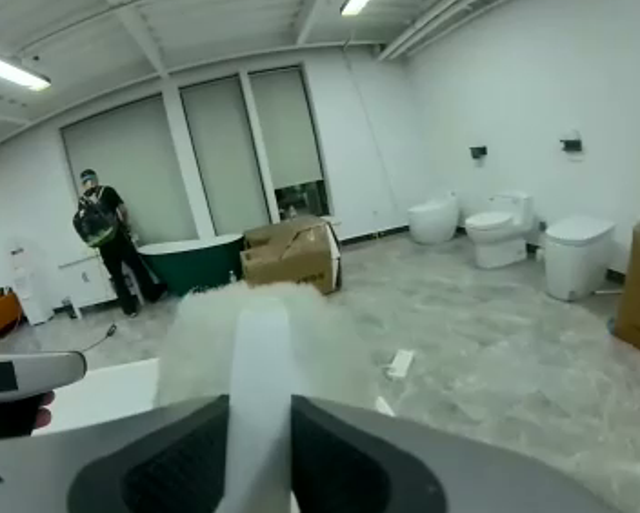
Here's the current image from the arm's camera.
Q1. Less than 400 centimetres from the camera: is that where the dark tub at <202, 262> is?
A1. Yes.

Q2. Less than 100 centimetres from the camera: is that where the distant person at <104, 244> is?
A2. No.

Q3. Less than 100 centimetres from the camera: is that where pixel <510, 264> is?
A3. No.

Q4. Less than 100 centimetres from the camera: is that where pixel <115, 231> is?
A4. No.

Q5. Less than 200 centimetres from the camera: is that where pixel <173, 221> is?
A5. No.

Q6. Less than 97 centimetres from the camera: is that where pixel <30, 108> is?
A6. No.

